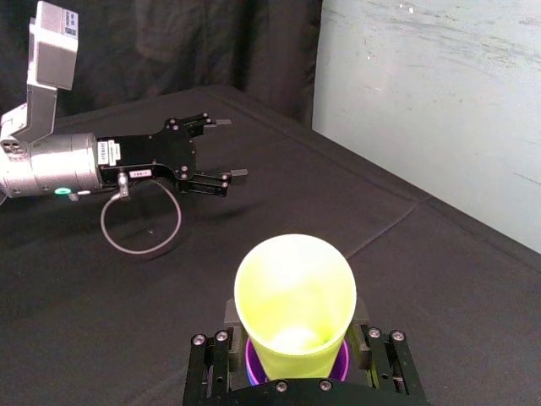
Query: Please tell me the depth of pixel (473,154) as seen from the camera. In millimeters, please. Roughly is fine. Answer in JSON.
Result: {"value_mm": 674}
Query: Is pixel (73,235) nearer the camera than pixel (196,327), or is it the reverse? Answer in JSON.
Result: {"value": "pixel (196,327)"}
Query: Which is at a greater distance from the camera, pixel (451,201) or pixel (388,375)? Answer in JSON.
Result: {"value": "pixel (451,201)"}
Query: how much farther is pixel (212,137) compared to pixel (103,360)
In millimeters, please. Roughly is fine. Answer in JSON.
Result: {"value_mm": 319}
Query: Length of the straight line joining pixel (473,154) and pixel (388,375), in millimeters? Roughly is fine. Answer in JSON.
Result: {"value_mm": 668}
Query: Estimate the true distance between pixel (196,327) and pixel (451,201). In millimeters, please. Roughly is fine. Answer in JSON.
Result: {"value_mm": 662}
